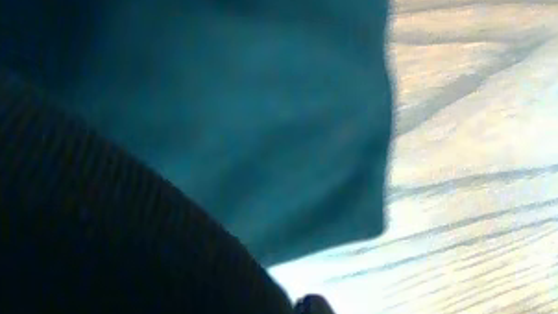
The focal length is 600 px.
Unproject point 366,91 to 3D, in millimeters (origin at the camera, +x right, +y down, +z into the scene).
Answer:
(31, -24, 214)

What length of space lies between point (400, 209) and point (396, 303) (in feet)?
0.159

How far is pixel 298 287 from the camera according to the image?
0.843 feet

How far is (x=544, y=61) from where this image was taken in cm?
25.7

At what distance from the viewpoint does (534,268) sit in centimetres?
30.2

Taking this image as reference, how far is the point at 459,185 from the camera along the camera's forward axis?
0.266 meters

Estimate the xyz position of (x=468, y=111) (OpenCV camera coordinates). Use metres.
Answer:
(0.080, -0.019, 0.253)

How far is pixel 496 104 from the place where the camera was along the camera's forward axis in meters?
0.257

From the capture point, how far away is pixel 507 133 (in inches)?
10.42

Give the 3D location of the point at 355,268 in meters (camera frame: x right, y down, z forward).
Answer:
(0.033, 0.048, 0.264)

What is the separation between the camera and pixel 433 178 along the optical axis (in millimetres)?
260

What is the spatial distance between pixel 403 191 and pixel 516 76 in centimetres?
6.9

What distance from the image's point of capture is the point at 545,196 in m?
0.287

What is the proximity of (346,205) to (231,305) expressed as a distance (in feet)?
0.536

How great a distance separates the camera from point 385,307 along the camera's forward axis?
0.913ft
